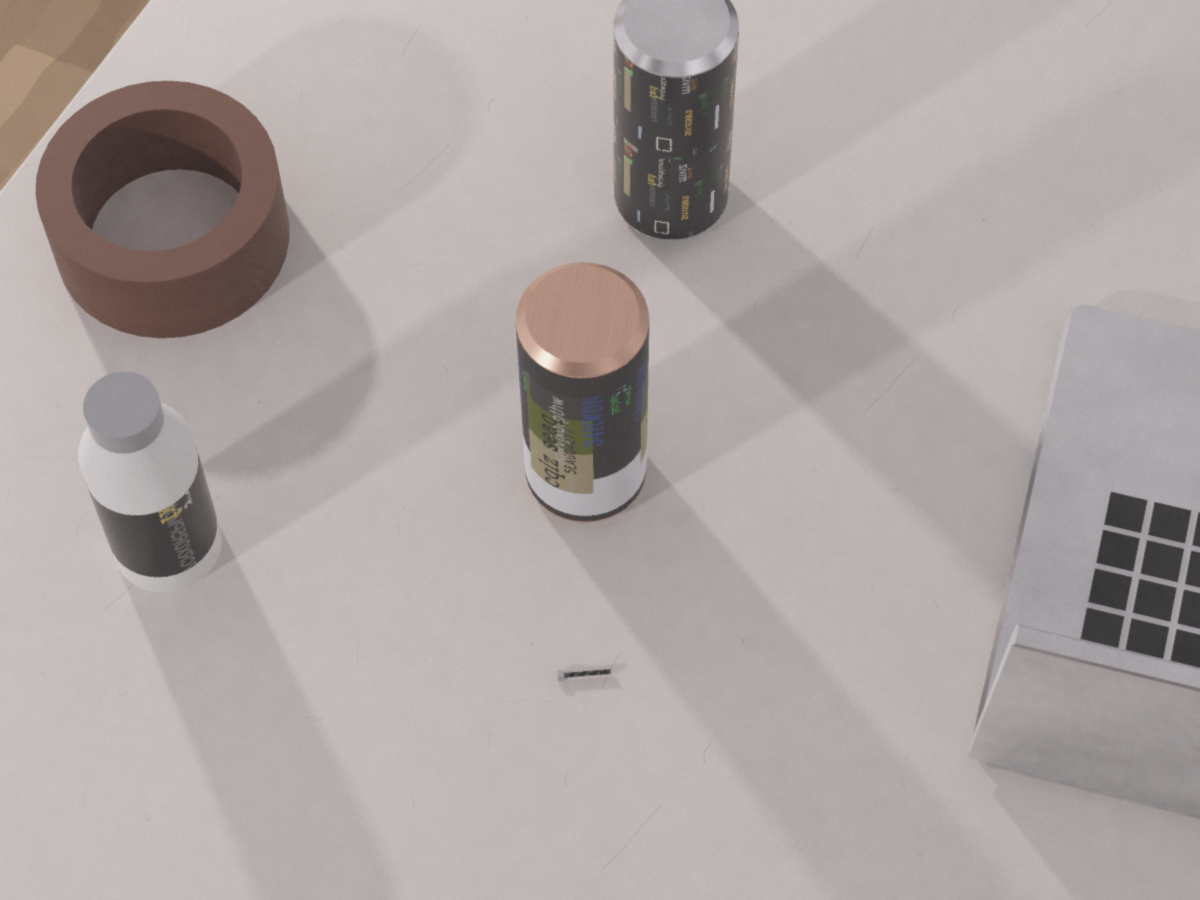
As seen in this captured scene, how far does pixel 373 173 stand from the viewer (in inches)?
49.03

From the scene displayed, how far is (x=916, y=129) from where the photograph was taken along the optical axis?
125.6 centimetres

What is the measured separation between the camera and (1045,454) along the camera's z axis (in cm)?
115.9

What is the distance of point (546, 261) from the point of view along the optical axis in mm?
1222

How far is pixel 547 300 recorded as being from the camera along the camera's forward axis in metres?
1.055

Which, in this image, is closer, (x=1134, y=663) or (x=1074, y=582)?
(x=1134, y=663)

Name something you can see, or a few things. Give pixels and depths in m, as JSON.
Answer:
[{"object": "can", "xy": [673, 113], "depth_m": 1.134}]

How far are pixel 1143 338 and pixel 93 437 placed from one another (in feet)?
1.522

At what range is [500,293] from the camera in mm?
1214

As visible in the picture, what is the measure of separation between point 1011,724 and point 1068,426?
194 mm

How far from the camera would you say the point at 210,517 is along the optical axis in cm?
112.4

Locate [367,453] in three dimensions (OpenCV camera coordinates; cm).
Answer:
(-10.2, 0.2, 117.5)

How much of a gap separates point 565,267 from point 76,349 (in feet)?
0.864

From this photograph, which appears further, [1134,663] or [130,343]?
[130,343]

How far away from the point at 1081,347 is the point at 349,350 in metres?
0.327

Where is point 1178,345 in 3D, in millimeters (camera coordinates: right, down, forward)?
(257, -46, 1185)

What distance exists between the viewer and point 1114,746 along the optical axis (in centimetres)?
100.6

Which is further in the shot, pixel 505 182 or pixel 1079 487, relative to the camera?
pixel 505 182
